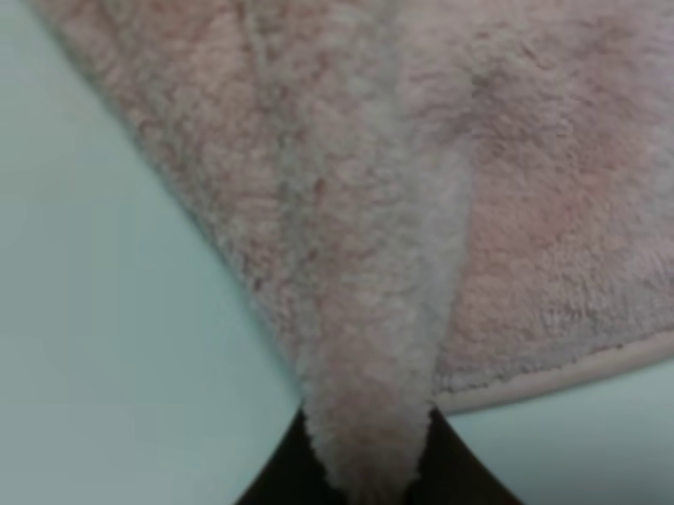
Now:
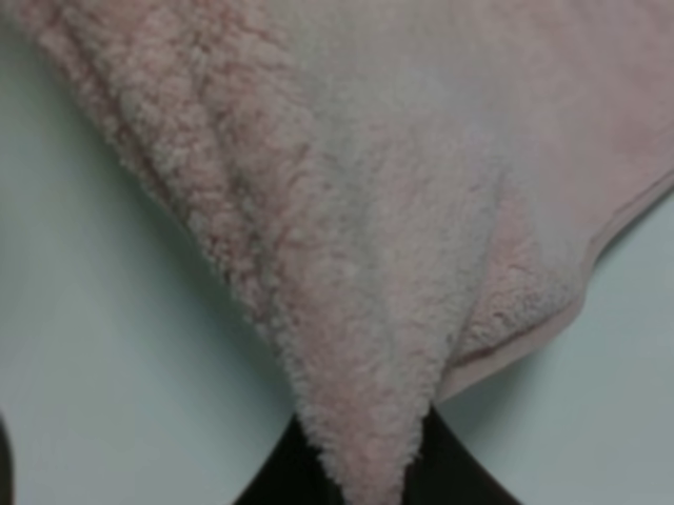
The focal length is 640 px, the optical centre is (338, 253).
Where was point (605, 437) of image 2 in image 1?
out of view
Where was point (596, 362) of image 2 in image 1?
out of view
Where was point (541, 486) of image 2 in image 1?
out of view
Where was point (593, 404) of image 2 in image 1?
out of view
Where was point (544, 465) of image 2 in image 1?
out of view
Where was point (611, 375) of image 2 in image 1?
out of view
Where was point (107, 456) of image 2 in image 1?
out of view
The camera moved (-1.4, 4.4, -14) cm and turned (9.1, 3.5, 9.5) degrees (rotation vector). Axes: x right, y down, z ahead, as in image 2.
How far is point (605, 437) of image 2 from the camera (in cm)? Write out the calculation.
Same point in image 1: out of view, so can't triangulate
Estimated depth: about 26.8 cm
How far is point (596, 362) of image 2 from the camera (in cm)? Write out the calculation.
Same point in image 1: out of view, so can't triangulate
Estimated depth: about 26.5 cm
